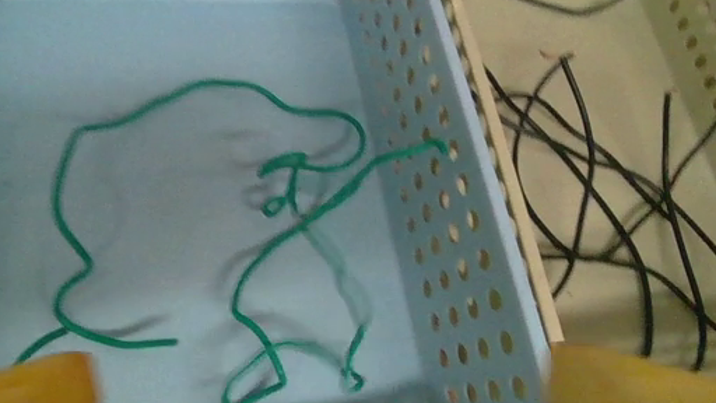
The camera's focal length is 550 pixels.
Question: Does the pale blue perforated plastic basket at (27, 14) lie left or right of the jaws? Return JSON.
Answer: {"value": "left"}

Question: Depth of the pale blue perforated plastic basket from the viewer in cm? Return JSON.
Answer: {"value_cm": 27.3}

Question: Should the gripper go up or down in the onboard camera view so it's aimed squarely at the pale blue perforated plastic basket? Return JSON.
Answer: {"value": "up"}

